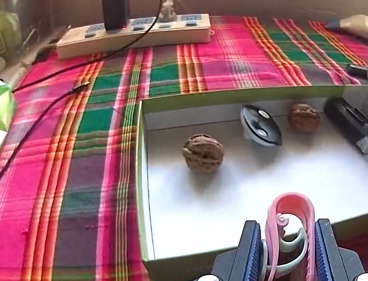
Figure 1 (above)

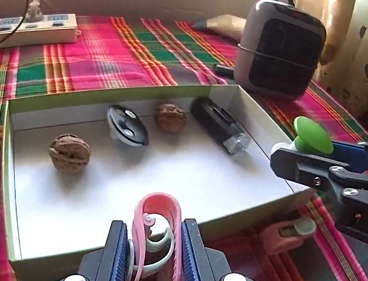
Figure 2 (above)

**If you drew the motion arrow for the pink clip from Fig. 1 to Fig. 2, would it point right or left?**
left

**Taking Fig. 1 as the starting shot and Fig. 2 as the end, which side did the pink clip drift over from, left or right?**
right

